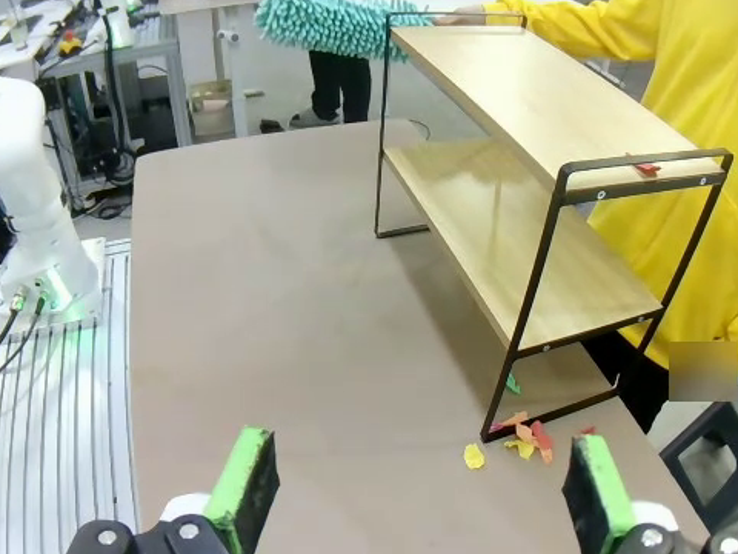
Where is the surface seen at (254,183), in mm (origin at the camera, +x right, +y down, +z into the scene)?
(-217, -176, 1037)

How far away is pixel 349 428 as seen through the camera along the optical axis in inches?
24.42

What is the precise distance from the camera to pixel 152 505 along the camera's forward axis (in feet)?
1.833

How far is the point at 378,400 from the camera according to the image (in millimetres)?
644

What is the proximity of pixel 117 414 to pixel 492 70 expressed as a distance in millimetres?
721

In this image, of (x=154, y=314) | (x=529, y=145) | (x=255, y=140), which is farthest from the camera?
(x=255, y=140)

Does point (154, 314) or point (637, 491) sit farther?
point (154, 314)

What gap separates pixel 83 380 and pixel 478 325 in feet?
2.121

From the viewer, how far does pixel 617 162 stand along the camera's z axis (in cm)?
34.8

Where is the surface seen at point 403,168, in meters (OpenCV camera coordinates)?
(0.044, -0.140, 0.714)

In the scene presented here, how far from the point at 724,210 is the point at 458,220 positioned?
0.293 meters

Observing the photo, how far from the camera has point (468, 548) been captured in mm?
496

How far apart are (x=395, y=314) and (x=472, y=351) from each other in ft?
0.393

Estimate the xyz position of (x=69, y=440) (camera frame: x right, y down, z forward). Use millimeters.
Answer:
(-466, 254, 766)

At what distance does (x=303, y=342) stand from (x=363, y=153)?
0.477m

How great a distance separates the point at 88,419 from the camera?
795 mm

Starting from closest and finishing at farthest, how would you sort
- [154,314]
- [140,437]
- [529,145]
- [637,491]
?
[529,145]
[637,491]
[140,437]
[154,314]

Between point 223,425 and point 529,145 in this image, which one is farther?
point 223,425

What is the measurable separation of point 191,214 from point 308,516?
0.626 meters

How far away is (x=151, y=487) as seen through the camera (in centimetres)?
57.7

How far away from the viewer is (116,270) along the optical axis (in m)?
1.057

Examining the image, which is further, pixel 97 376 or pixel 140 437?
pixel 97 376

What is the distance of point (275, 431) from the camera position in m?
0.627
